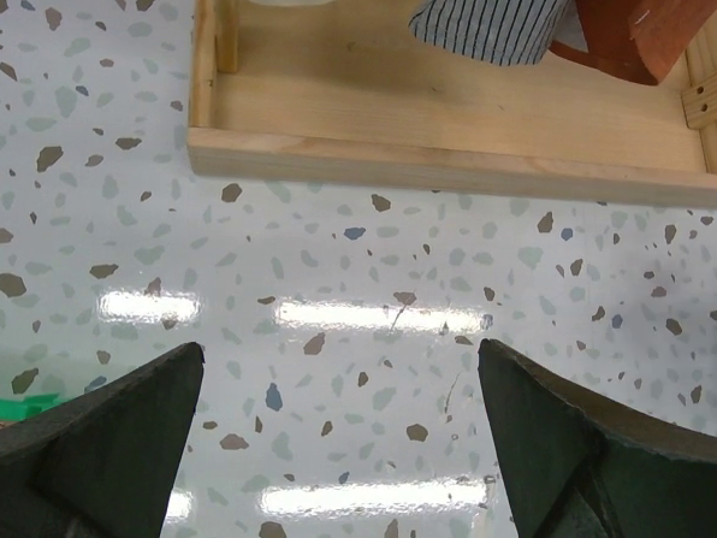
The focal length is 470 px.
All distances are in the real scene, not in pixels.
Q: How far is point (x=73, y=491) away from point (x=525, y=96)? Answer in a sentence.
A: From point (x=73, y=491) to point (x=525, y=96) it is 50.9 centimetres.
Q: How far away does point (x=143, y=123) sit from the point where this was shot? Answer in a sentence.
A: Point (x=143, y=123) lies at roughly 39.2 centimetres from the camera.
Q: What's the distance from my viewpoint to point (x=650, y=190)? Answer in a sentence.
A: The distance from the camera to point (x=650, y=190) comes out to 46.0 centimetres.
